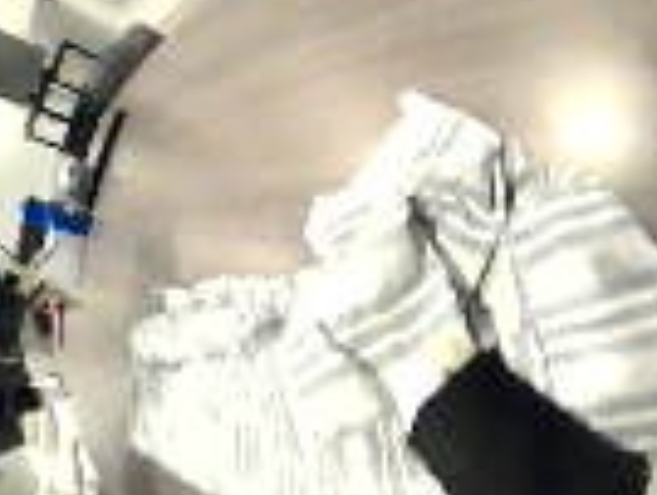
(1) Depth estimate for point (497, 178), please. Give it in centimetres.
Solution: 19.8 centimetres
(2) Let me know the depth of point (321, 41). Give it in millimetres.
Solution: 426 millimetres
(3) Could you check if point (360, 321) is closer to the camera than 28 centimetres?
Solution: yes
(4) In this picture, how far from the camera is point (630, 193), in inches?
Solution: 6.6 inches
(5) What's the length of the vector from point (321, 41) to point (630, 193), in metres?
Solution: 0.391 metres
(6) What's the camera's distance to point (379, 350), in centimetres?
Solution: 19.8 centimetres
